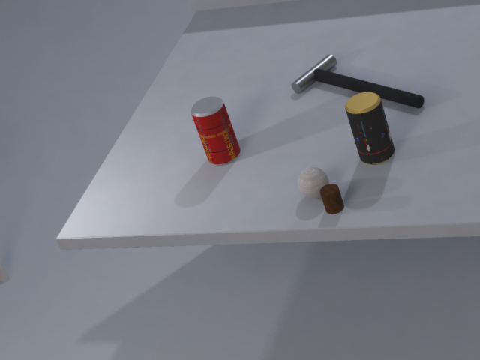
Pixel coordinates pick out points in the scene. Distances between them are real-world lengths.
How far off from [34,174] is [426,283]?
1386mm

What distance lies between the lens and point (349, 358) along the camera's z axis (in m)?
3.170

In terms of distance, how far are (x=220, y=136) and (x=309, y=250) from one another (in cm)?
82.8

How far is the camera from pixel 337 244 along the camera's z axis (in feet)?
11.537

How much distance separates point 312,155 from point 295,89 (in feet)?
0.801

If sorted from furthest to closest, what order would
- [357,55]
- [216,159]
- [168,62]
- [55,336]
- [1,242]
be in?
[1,242] → [55,336] → [168,62] → [357,55] → [216,159]

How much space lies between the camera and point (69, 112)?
444.9cm

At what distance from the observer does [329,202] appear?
255.6cm

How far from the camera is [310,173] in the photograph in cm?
259.5

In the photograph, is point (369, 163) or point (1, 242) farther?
point (1, 242)

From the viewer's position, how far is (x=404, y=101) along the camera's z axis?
2.776 m

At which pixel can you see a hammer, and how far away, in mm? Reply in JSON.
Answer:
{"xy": [352, 84], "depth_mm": 2870}

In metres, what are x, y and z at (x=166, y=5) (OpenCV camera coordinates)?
(-0.247, -0.584, 4.865)

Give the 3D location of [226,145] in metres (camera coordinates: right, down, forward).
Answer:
(-0.025, -0.065, 2.782)

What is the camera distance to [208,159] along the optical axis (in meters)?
2.813

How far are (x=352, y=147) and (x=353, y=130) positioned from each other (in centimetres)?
10.3

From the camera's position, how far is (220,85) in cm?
306.4

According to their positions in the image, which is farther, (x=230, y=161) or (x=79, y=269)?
(x=79, y=269)
